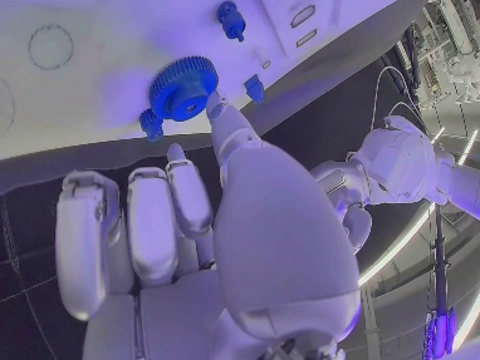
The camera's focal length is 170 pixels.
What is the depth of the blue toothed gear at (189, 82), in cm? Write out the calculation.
Real size ≈ 5.6 cm
Edges: (157, 115), (210, 62)
Size in pixels = √((210 − 157)² + (115 − 62)²) = 75 px
Distance = focal length × real size ÷ size in pixels = 170 × 5.6 ÷ 75 = 12.7 cm
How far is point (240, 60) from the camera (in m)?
0.153
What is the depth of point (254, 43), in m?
0.136
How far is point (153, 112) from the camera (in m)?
0.132
